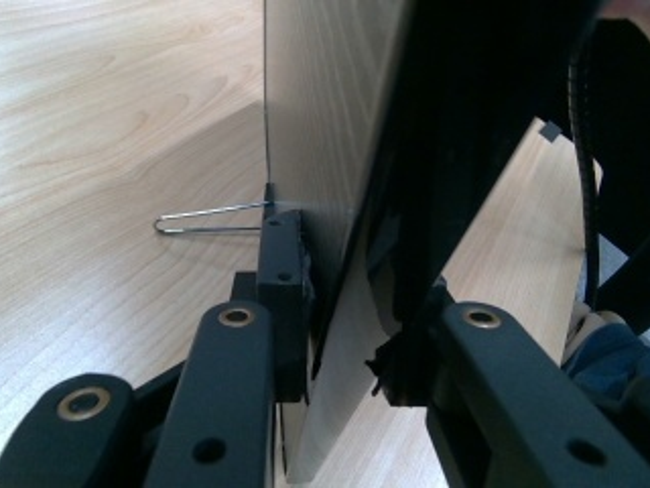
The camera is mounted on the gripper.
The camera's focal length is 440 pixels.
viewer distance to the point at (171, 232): 267 mm
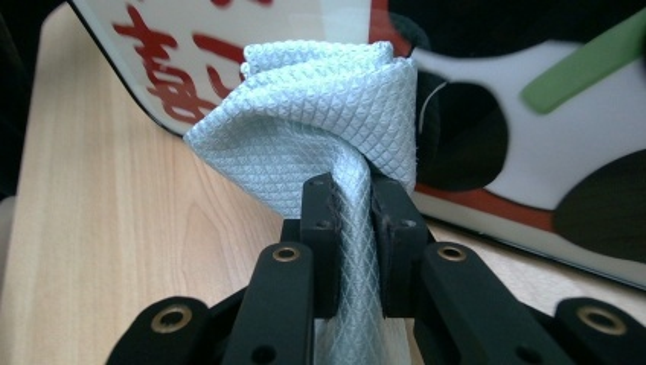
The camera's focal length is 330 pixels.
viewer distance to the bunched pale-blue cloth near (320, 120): 87 mm
